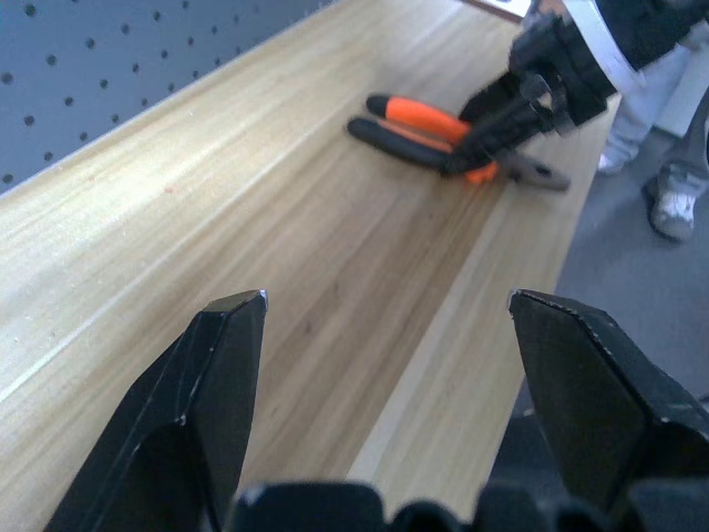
What depth does the camera see the surface at (79, 188) at? A rough figure will do.
Answer:
around 25 cm
From this vantage point, how far off is the surface at (368, 49)? A rough figure will do.
Answer:
around 39 cm
Range to the surface at (238, 217)? A rough figure will do.
Answer:
around 26 cm
What's the as-the-crow-flies distance from the surface at (489, 188) to the surface at (468, 299)? A rough figure will do.
Answer:
around 10 cm
Can you tell me whether the surface at (468, 299) or the surface at (489, 188) is closer to the camera?
Answer:
the surface at (468, 299)
I wonder if the surface at (346, 450) is further away from the camera than the surface at (568, 98).
Answer:
no
How long would a straight line from the surface at (568, 98) to the surface at (346, 450) be? A rough figure will do.
Answer:
around 22 cm
